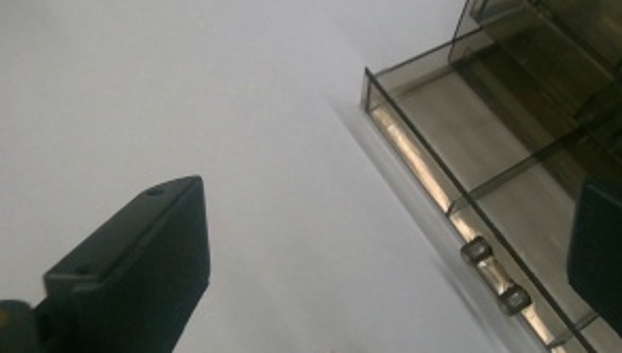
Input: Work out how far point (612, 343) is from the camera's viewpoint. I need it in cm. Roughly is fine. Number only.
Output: 19
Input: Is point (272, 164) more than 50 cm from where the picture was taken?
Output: No
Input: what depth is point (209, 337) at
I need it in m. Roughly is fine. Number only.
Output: 0.19
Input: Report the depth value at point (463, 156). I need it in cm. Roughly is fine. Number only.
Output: 24
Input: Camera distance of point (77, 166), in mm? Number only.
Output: 230
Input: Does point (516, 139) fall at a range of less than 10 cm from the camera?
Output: No
